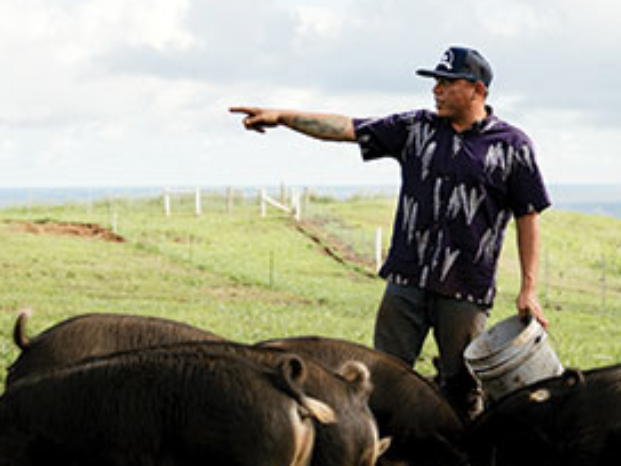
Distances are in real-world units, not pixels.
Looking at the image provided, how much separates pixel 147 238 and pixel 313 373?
32791 millimetres

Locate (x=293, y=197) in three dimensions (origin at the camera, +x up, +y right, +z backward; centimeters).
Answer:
(158, -73, -4951)

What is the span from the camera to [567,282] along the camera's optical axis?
110 ft

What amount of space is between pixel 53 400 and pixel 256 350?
2.87ft

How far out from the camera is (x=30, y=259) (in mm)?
28987

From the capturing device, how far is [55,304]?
2014 centimetres

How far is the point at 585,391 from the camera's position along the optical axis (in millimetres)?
5532

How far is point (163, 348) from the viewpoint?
474cm

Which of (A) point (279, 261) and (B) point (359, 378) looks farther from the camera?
(A) point (279, 261)

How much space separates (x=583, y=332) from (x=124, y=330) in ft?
49.8

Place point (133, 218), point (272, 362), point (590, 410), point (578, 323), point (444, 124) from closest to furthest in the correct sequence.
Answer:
1. point (272, 362)
2. point (590, 410)
3. point (444, 124)
4. point (578, 323)
5. point (133, 218)

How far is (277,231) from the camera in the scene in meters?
42.0

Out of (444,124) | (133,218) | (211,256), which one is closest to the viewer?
(444,124)

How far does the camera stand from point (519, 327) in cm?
625

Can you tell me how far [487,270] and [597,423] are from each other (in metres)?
1.41

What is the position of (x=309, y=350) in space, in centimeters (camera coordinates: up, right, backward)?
(-59, 0, -571)

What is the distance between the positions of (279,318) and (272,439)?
14.5 m

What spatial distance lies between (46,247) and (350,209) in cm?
2064

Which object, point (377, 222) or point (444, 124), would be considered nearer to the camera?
point (444, 124)

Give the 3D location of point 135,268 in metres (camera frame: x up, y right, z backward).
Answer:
(-0.88, -4.45, -29.15)

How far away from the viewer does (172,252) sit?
111 feet

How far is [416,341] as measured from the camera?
6.85 meters

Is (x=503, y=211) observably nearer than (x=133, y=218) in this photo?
Yes
